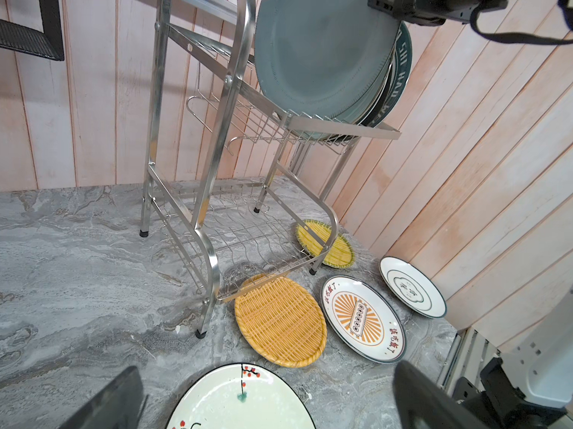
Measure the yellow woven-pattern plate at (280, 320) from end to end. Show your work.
True size ≈ 15.3 cm
Endpoints: (263, 284), (302, 366)
Apparent size = √((302 - 263)² + (366 - 284)²) = 91 px
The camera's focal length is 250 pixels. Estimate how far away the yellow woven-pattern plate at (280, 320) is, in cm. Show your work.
Depth = focal length × true size / apparent size = 250 × 15.3 / 91 = 42.0 cm
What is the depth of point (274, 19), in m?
0.389
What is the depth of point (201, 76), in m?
0.591
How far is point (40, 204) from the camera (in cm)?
46.3
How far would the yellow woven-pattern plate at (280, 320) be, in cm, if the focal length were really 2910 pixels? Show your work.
Depth = focal length × true size / apparent size = 2910 × 15.3 / 91 = 489.3 cm
